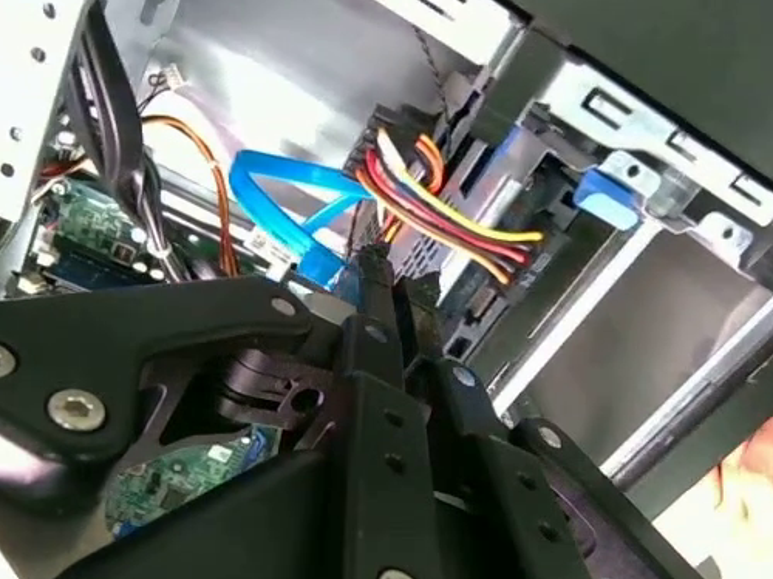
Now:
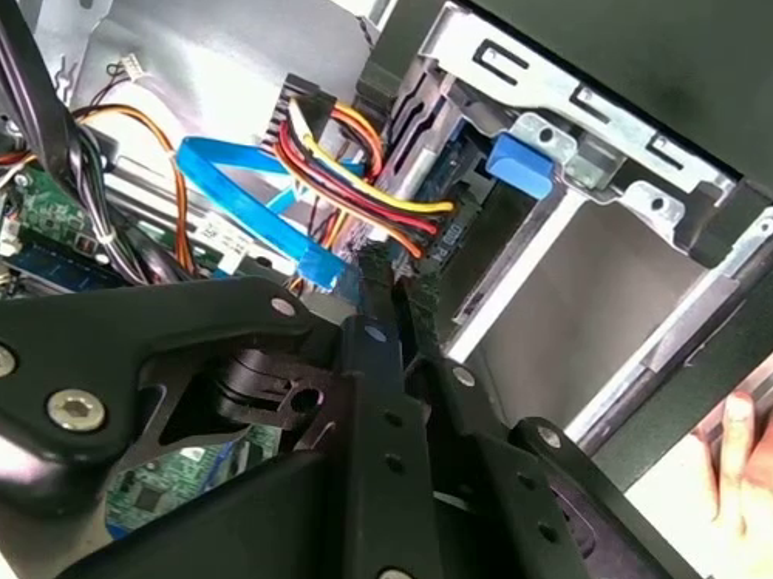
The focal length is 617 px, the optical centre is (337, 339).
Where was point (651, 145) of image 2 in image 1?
[734, 184]
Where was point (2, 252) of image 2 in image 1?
[41, 262]
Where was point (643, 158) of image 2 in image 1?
[725, 195]
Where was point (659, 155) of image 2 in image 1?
[740, 192]
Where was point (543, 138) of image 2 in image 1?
[630, 173]
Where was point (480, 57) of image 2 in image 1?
[587, 104]
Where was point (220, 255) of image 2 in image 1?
[267, 264]
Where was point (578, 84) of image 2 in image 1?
[675, 129]
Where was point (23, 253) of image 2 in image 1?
[62, 263]
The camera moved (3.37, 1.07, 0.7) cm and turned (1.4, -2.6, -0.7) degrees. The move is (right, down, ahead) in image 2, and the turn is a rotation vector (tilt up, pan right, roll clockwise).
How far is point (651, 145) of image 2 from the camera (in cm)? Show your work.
Same point in image 1: (734, 184)
Lens distortion: small
Without the rotation = (734, 184) rotated by (-1.4, 2.6, 0.7) degrees = (774, 201)
Shift in x = 774 - 651 = 123 px
Pixels from centre = 774 - 337 = 437 px
Depth = (focal length · move right - pixels from centre · move ahead) / shift = (617 · 3.37 - 437 · 0.7) / 123 = (2079.29 - 305.9) / 123 = 1773.39 / 123 = 14.4 cm
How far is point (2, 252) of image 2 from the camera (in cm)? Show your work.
Same point in image 1: (41, 262)
Lens distortion: small
Without the rotation = (41, 262) rotated by (-1.4, 2.6, 0.7) degrees = (76, 275)
Shift in x = 76 - 2 = 74 px
Pixels from centre = 76 - 337 = -261 px
Depth = (focal length · move right - pixels from centre · move ahead) / shift = (617 · 3.37 - (-261) · 0.7) / 74 = (2079.29 - (-182.7)) / 74 = 2261.99 / 74 = 30.6 cm
